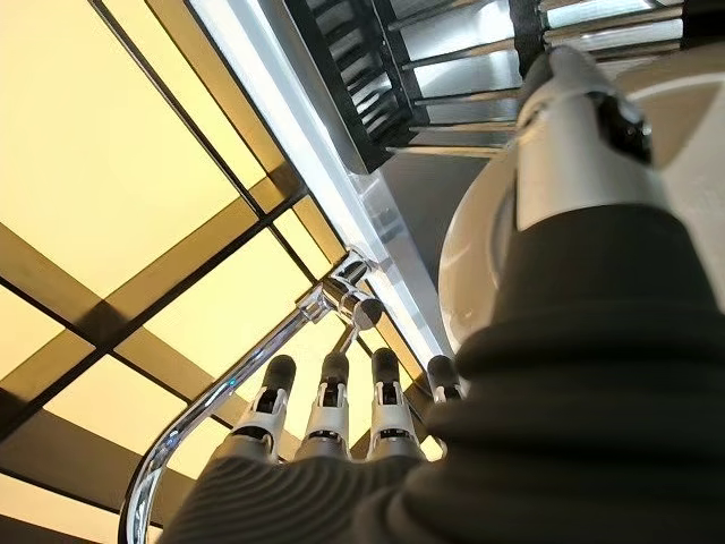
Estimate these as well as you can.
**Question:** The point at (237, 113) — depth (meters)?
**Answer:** approximately 0.377 meters

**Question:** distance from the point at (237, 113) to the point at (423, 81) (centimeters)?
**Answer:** approximately 20.2 centimeters

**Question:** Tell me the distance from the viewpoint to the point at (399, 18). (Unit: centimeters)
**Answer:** approximately 26.9 centimeters

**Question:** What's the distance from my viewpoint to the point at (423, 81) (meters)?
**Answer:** approximately 0.297 meters

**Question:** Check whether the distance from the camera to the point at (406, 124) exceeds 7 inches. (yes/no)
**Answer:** yes

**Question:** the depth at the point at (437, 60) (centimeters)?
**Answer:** approximately 27.8 centimeters

